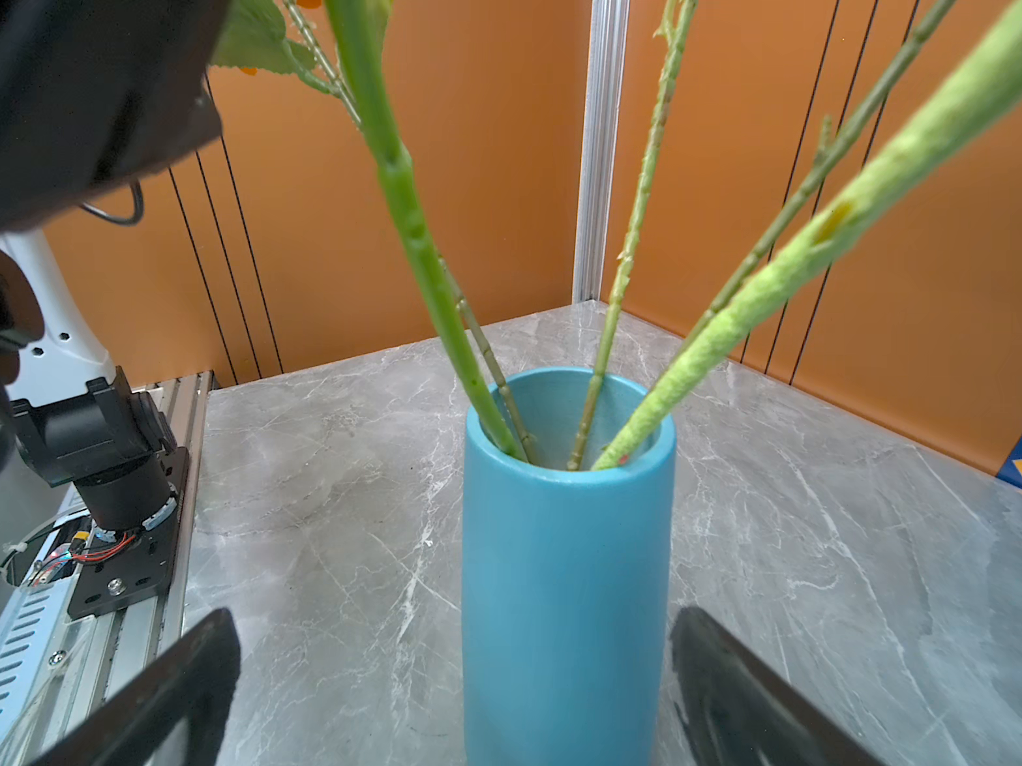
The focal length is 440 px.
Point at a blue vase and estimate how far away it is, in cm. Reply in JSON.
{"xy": [565, 575], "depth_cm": 13.4}
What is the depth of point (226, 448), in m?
0.525
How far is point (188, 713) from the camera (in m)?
0.079
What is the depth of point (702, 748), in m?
0.083
